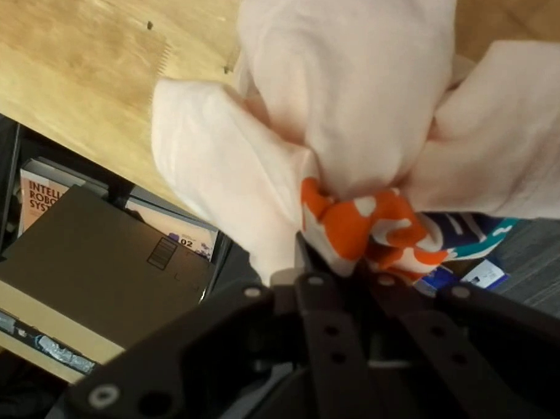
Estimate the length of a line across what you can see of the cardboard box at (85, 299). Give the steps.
Physical size ≈ 32.3 cm
Opposite edges: (45, 369), (132, 218)
Size in the image = √((132 − 45)² + (369 − 218)²) = 174 px
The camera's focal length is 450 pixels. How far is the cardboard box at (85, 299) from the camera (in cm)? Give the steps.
Depth = focal length × physical size / size in the image = 450 × 32.3 / 174 = 83.5 cm
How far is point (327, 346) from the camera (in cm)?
9.2
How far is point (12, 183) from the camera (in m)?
1.631
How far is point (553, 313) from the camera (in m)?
1.520
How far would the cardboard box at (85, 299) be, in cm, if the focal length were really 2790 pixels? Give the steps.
Depth = focal length × physical size / size in the image = 2790 × 32.3 / 174 = 517.9 cm
